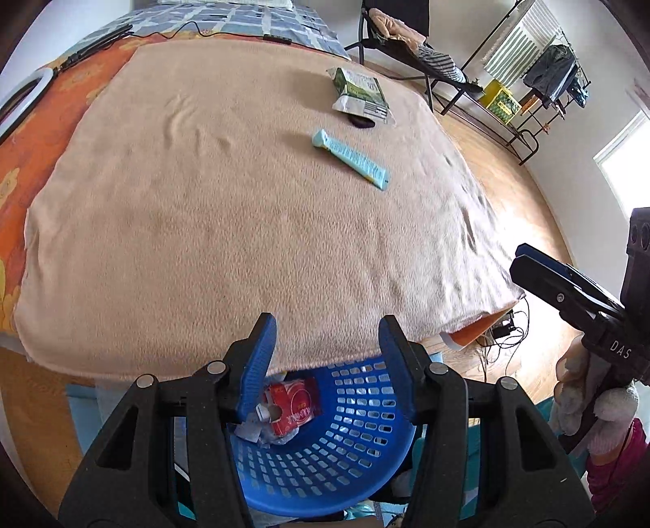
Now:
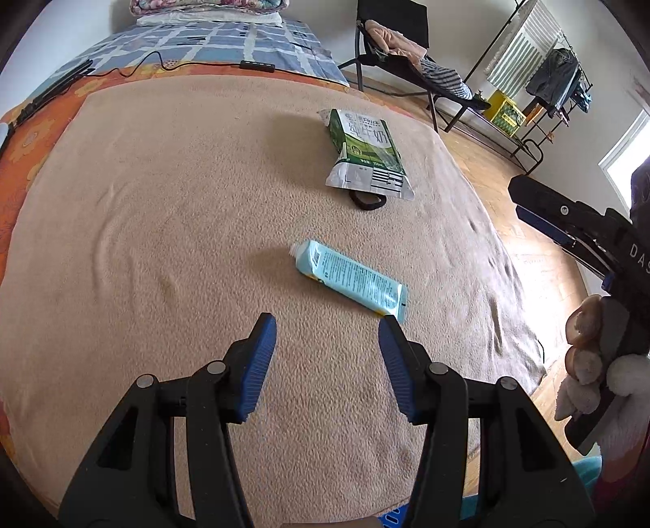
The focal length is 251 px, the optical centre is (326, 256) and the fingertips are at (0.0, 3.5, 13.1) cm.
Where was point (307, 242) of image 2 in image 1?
[319, 130]
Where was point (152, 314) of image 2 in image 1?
[212, 156]
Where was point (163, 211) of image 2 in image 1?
[220, 108]
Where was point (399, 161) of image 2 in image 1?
[386, 102]
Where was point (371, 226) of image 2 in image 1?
[363, 136]
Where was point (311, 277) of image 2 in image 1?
[322, 147]
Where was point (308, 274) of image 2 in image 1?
[320, 145]
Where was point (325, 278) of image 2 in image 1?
[331, 148]
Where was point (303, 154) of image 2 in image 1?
[316, 93]
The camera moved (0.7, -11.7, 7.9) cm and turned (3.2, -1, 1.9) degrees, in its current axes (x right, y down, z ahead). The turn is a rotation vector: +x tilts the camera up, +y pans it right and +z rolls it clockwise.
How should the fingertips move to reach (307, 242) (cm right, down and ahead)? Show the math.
In image 1: (319, 130)
Lens distortion: too large to triangulate
Depth ~ 18.3 cm
Right of the camera = (x - centre x) * depth / focal length = (307 - 326) * 18.3 / 251 = -1.4 cm
Down from the camera = (y - centre y) * depth / focal length = (242 - 256) * 18.3 / 251 = -1.0 cm
Offset = (right, down, depth) - fingertips = (-1.4, -1.0, 18.3) - (0.0, 3.5, 13.1) = (-1.4, -4.5, 5.2) cm
Would the fingertips close on that exact spot? no
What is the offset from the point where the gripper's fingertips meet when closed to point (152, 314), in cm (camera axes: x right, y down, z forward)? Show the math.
In image 1: (212, 156)
Lens distortion: too large to triangulate
Depth ~ 13.2 cm
Right of the camera ~ -11.3 cm
Down from the camera ~ 3.8 cm
Offset = (right, down, depth) - fingertips = (-11.3, 3.8, 13.2) - (0.0, 3.5, 13.1) = (-11.3, 0.3, 0.1) cm
Would the fingertips close on that exact spot? no
